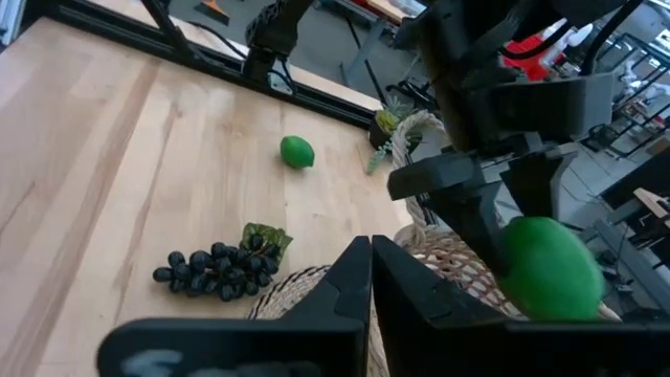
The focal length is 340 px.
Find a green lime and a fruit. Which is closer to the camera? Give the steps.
Green lime: at (296, 148), depth ≈ 57.8 cm
Fruit: at (163, 276), depth ≈ 35.2 cm
Compare the depths: 35.2 < 57.8
Closer: fruit
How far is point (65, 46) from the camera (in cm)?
52.8
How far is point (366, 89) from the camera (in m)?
2.981
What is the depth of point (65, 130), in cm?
43.2
